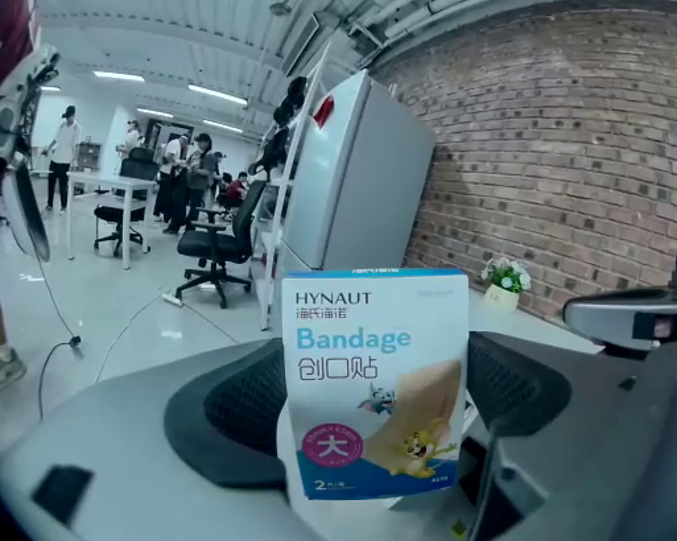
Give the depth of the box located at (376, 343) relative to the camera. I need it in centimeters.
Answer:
About 8 cm.
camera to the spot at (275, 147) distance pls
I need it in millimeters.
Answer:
1194 mm.
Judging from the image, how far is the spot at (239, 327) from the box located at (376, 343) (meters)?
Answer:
Best guess: 1.51 m.
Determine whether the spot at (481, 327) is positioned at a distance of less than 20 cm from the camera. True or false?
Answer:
False.
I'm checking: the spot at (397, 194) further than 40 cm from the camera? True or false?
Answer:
True.
